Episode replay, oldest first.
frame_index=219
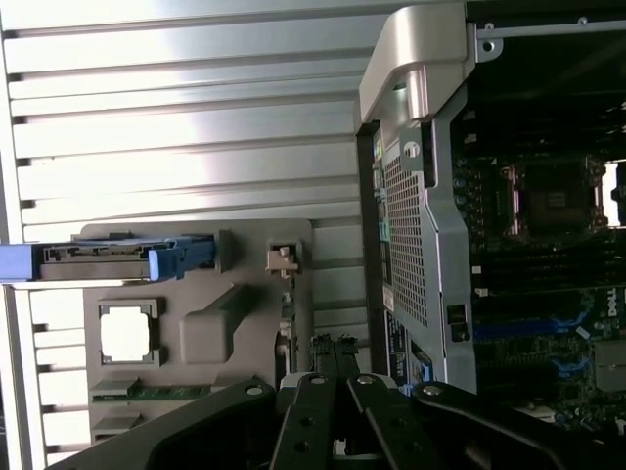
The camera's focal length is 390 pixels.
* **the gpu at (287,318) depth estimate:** 29.6 centimetres
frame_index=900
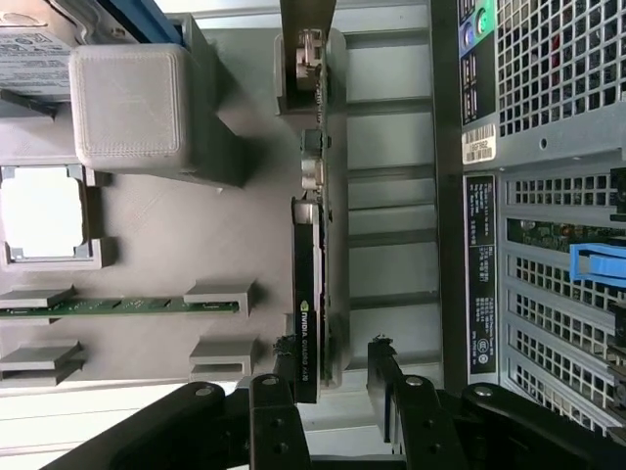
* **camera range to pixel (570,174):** 16.3 centimetres
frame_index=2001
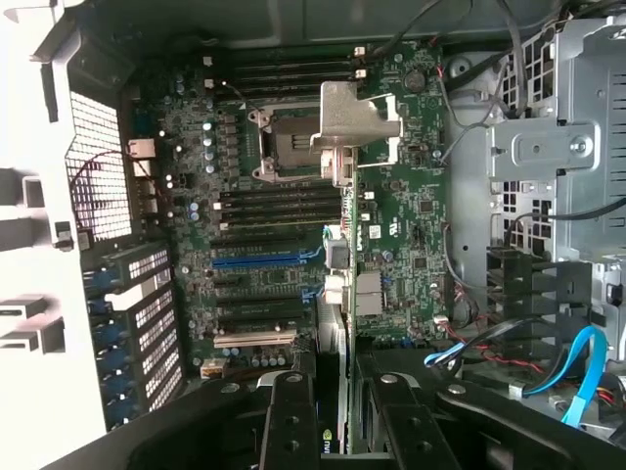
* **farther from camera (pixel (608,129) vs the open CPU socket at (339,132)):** Pixel (608,129)
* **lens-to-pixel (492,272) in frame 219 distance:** 35.2 centimetres
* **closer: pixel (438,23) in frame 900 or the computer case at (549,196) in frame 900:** The computer case at (549,196) in frame 900
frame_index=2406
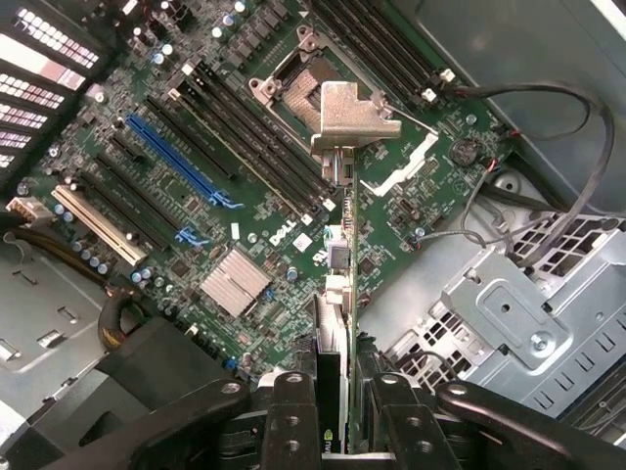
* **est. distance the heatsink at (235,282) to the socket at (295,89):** 16.4 centimetres
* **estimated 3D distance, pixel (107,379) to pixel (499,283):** 24.6 centimetres
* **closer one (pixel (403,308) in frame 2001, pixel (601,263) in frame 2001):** Pixel (601,263) in frame 2001
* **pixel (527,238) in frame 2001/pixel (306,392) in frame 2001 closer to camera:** Pixel (306,392) in frame 2001
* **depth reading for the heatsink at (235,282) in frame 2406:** 32.0 centimetres
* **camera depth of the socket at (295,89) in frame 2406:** 30.7 centimetres
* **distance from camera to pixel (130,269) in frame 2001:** 30.5 centimetres
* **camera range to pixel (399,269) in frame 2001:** 40.3 centimetres
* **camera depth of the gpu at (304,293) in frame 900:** 16.6 centimetres
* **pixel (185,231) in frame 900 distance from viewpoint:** 23.4 centimetres
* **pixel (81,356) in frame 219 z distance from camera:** 37.0 centimetres
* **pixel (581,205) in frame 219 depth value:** 35.2 centimetres
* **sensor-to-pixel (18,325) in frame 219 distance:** 36.4 centimetres
